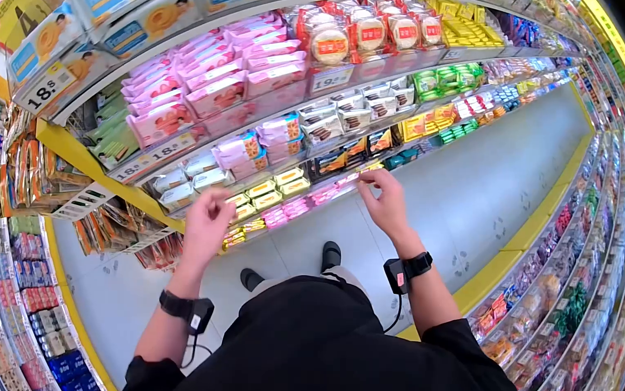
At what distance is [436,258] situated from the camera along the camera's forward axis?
1808 millimetres

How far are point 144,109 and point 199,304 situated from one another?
348mm

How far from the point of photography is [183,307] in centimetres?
34.8

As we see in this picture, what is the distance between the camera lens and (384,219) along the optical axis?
1.484 ft

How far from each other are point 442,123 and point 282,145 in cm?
89.5

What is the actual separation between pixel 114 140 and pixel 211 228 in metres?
0.254

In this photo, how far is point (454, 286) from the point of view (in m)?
1.708

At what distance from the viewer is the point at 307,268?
1.554 m

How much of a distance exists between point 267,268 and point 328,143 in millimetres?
1044

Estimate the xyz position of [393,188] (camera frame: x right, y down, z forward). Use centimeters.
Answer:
(15.3, -1.5, 46.0)

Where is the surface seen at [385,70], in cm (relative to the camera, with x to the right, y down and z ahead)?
(18.2, -30.3, 54.2)

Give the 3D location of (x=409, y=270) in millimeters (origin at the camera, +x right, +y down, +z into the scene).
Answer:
(186, 138, 437)

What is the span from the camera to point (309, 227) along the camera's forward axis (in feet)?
5.325

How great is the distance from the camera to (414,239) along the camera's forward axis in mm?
446

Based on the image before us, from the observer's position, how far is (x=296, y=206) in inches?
45.40

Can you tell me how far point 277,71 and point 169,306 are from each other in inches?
17.02

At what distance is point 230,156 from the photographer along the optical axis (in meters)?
0.580

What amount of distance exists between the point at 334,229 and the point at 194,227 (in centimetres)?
131.5
